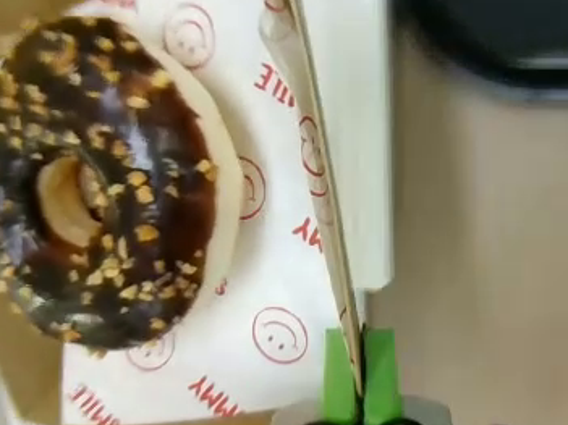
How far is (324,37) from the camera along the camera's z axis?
232mm

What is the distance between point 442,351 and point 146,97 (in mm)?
190

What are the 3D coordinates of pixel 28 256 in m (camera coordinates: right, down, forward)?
(-0.073, 0.012, 0.155)

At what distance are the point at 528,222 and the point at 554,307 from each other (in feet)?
0.133

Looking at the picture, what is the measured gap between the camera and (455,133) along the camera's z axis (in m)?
0.239

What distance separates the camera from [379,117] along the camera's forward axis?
22.4 centimetres

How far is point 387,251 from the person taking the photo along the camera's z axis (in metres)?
0.236

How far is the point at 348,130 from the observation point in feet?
0.758

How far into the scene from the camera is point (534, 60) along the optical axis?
8.44 inches

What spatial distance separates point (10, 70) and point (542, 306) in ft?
0.733

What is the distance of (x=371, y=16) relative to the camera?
0.217 meters

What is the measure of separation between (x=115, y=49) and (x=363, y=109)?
0.376 ft

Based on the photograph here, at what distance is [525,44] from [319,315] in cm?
14.1

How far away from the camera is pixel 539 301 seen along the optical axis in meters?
0.236

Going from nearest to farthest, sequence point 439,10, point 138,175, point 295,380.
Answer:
1. point 138,175
2. point 295,380
3. point 439,10

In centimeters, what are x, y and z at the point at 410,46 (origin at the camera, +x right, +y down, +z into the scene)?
(5.4, -7.2, 24.0)

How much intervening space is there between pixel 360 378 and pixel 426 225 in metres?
0.141

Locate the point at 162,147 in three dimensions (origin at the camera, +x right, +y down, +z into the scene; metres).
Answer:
(-0.029, -0.015, 0.137)

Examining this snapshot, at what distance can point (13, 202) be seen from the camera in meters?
0.153

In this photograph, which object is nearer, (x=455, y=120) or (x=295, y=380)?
(x=295, y=380)

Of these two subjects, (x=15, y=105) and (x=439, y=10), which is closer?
(x=15, y=105)

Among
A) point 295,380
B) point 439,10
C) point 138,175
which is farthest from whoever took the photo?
point 439,10

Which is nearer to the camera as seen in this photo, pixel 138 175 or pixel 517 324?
pixel 138 175
